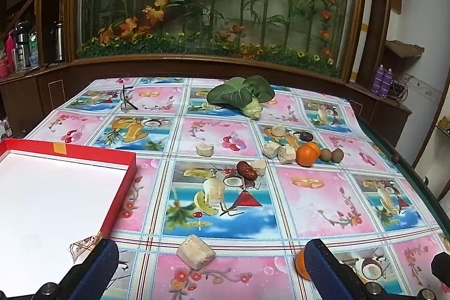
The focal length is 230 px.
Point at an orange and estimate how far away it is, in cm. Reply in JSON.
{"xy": [308, 153], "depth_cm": 30.8}
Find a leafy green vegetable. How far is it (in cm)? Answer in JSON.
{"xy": [241, 93], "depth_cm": 42.9}
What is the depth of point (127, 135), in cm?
34.8
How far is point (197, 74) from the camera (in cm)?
115.2
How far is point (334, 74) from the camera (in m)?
1.161
